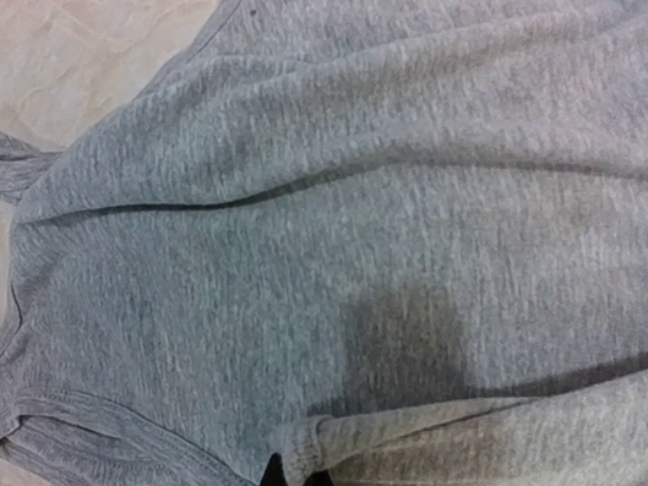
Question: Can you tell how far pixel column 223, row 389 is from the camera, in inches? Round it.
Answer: 6

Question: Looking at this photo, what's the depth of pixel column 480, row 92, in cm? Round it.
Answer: 14

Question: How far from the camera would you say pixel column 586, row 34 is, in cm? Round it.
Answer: 13

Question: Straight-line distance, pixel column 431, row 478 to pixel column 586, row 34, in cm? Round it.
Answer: 17

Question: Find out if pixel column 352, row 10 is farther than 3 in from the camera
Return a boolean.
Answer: True

